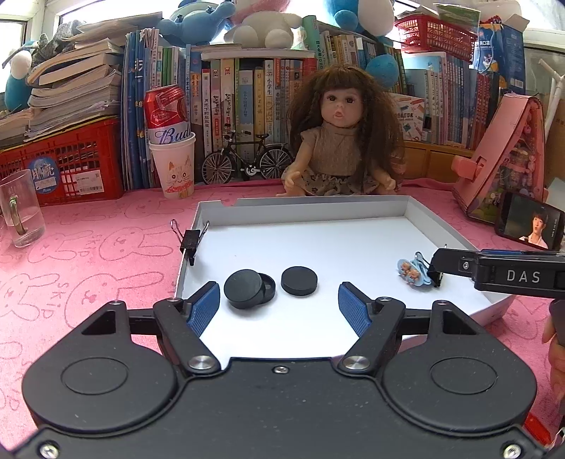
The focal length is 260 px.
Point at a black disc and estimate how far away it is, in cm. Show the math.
Position in the image: (299, 281)
Endpoints: (280, 281), (317, 281)
Apparent size = 317 - 280 = 37 px
Physical size ≈ 3.3 cm
Depth = focal length · physical size / apparent size = 260 · 3.3 / 37 = 23.2 cm
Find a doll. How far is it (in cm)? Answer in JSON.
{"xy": [341, 141], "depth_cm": 39.9}
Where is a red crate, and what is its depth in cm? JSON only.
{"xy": [60, 166], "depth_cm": 36.7}
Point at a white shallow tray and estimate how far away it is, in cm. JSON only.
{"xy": [406, 212], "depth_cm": 36.9}
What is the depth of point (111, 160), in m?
0.39
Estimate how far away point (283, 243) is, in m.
0.30
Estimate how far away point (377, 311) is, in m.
0.10
